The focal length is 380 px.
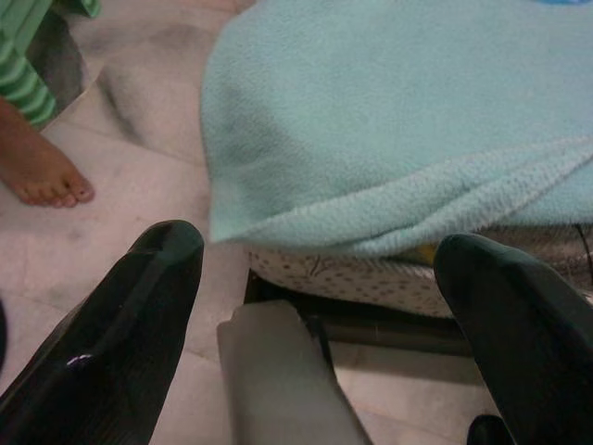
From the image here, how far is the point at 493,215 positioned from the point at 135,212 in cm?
59.3

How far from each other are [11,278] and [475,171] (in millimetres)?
685

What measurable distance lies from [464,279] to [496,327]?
0.61 inches

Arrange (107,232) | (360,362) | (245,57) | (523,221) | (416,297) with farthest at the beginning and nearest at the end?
1. (107,232)
2. (360,362)
3. (416,297)
4. (245,57)
5. (523,221)

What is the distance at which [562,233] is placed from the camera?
0.694 feet

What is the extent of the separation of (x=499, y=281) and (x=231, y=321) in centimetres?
25.7

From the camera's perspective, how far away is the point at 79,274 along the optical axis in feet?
1.98

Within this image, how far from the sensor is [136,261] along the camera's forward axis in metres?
0.07

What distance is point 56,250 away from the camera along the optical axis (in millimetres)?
613

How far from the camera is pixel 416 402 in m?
0.57

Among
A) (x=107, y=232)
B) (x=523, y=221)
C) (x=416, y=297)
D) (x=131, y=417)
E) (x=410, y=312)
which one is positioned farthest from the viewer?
(x=107, y=232)

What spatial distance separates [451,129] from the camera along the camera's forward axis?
0.21m

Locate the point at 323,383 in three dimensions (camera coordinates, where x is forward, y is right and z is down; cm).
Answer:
(21.2, 1.3, 9.2)

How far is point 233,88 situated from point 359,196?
95 mm

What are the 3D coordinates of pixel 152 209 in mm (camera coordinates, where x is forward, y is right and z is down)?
(649, -257, -19)

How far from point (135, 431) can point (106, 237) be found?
0.63m

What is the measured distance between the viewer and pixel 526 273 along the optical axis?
0.235ft

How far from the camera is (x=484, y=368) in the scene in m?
0.08

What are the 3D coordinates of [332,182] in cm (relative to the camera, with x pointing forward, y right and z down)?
(19.6, 1.6, -2.0)

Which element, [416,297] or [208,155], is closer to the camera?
[208,155]

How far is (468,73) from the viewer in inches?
8.97

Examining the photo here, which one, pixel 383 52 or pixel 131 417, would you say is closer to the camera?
pixel 131 417

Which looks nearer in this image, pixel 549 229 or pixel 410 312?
pixel 549 229
